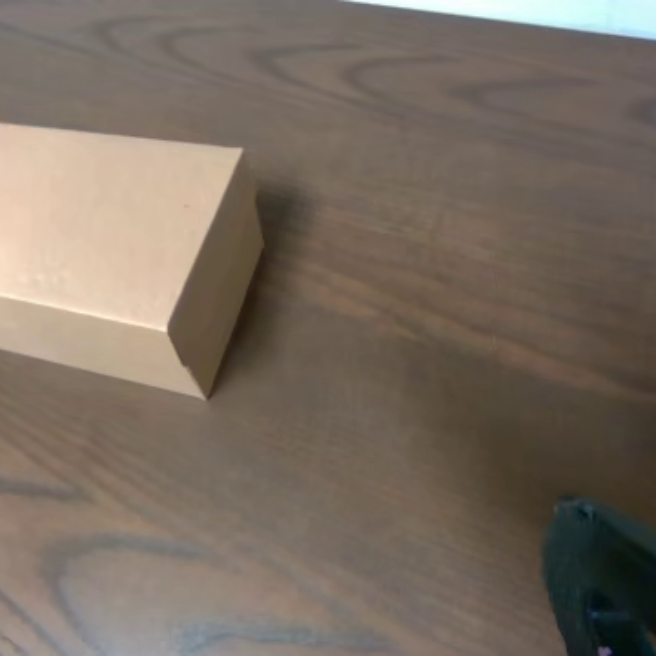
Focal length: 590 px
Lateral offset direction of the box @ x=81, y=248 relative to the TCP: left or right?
left
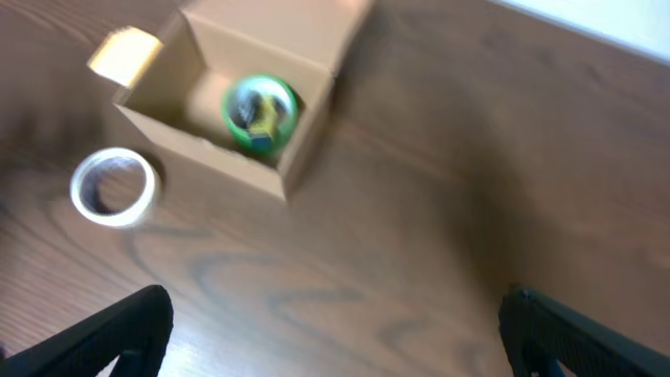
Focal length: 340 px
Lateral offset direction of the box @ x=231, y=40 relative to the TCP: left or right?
left
